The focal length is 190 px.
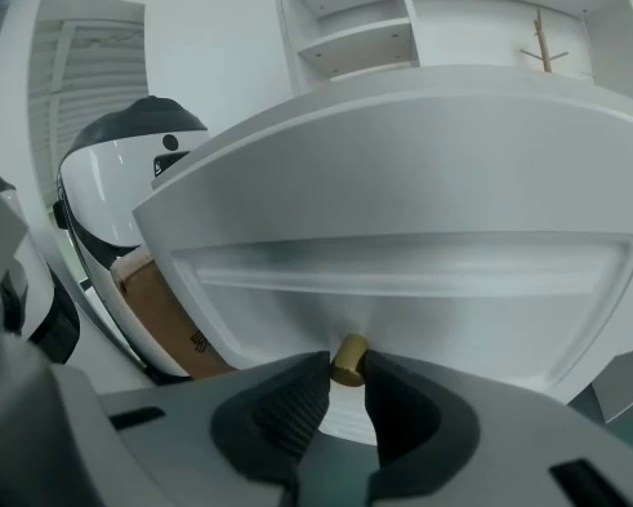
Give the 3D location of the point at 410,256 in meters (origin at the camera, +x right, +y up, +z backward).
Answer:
(0.041, -0.001, -0.079)

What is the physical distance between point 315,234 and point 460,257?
66 millimetres

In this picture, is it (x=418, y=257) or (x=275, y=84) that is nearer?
(x=418, y=257)

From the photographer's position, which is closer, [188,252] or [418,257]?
[418,257]

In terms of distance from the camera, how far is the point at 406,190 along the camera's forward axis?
65 millimetres

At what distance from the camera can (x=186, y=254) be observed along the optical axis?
14.4 centimetres

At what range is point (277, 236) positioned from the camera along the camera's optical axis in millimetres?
101

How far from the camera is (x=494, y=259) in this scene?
6.2 centimetres

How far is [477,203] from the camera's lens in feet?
0.180

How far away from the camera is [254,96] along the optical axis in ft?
2.093

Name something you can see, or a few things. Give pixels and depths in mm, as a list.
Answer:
- white desk drawer [453, 281]: 74 mm

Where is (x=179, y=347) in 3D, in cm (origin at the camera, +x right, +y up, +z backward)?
(-23.8, -15.6, -28.7)

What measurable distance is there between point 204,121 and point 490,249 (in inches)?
38.20

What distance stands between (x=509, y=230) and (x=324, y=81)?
0.654 metres

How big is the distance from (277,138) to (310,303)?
0.286 ft

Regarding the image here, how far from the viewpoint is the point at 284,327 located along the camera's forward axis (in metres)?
0.131

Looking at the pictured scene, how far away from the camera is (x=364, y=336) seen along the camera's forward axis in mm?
107
